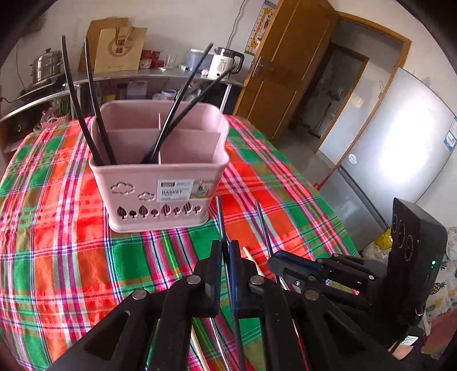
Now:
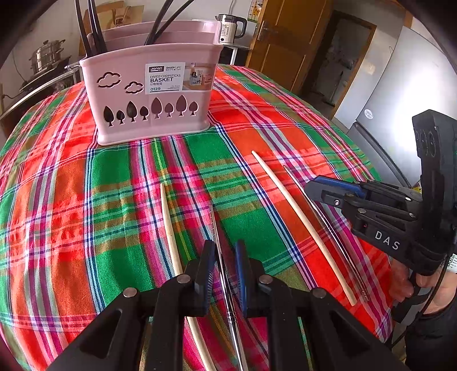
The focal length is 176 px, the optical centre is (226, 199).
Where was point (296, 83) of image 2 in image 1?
[284, 119]
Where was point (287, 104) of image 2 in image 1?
[276, 175]
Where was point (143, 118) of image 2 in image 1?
[153, 216]
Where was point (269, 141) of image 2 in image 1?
[257, 232]
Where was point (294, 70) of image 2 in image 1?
[283, 106]
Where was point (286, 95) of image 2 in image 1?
[276, 160]
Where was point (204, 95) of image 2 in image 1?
[207, 201]
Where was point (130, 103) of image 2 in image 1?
[142, 206]
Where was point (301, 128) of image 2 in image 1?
[286, 210]
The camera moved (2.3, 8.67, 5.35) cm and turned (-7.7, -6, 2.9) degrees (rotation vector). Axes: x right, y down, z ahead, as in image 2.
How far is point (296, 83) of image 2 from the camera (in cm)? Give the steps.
Same point in image 1: (284, 119)
Lens distortion: too large to triangulate
Depth ≈ 139.9 cm
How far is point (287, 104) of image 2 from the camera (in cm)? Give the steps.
Same point in image 1: (276, 175)
Lens distortion: too large to triangulate
Depth ≈ 31.5 cm
